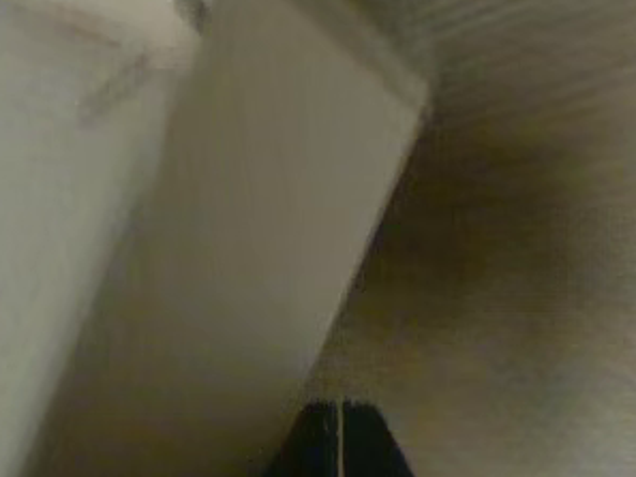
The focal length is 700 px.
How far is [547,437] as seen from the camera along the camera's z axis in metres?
0.136

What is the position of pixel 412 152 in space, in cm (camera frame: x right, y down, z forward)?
(2.0, -1.8, 14.3)

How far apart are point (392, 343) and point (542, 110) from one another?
6.1 cm

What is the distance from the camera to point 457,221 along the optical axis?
0.140 m

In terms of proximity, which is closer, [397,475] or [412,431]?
[397,475]

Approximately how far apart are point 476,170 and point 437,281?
0.025 metres

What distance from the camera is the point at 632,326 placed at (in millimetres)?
122

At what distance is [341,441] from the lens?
84 millimetres

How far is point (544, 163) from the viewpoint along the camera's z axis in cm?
12.6

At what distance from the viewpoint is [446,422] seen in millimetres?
150

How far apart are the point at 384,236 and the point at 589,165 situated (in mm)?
47

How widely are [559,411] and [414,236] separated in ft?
0.145

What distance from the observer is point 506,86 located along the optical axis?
5.06 inches

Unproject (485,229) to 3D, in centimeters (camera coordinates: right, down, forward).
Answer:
(3.3, -0.2, 13.7)

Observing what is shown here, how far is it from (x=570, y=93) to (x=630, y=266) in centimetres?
3.2

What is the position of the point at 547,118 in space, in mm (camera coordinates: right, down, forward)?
(42, -22, 125)

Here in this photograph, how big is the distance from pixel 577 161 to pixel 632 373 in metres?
0.039

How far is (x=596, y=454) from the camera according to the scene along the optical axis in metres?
0.131

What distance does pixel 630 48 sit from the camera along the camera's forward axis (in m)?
0.113
